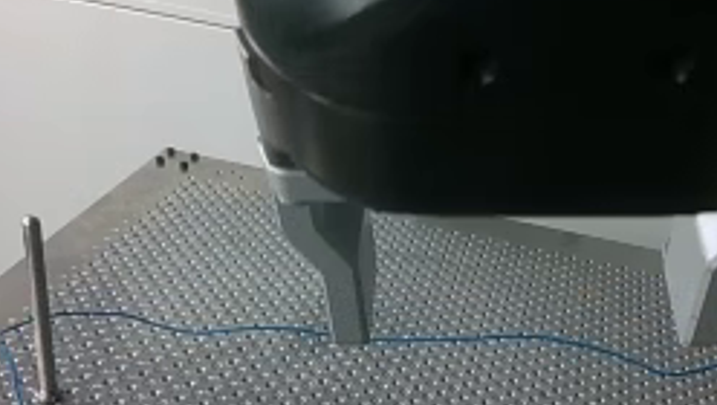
For my depth test, please say which of the upright post at pixel (39, 313) and the surface at (435, 322) is the farther object. Answer: the surface at (435, 322)
How far into the scene is the surface at (105, 44), counting from the camera? A rough figure will do. Answer: 163 centimetres
Which would the camera see as farther away: the surface at (536, 276) or the surface at (21, 377)? Answer: the surface at (536, 276)
